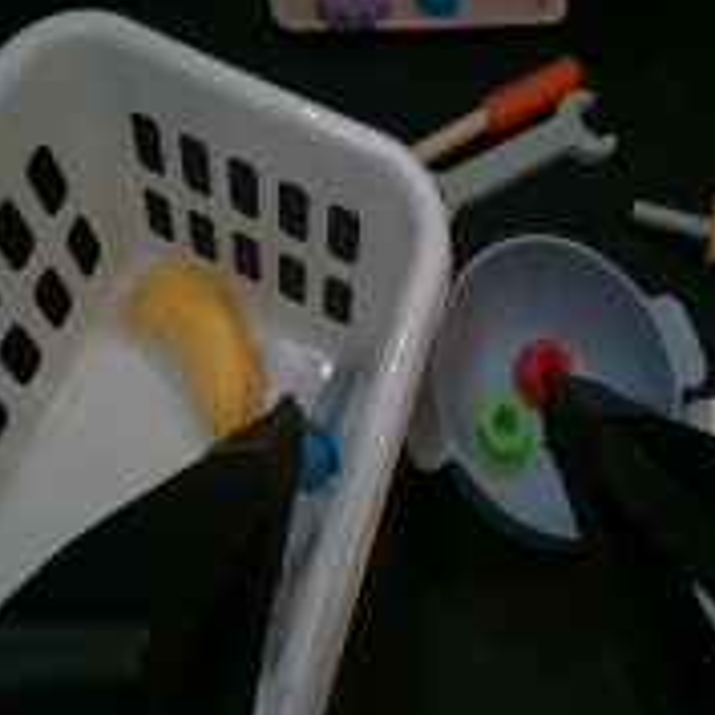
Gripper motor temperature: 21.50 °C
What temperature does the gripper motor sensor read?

21.50 °C

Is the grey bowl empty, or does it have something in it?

The grey bowl is not empty; it has a red piece and a green piece in it.

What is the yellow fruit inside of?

The white basket

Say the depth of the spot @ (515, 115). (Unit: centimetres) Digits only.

39.2

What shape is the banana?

The banana is long and curved.

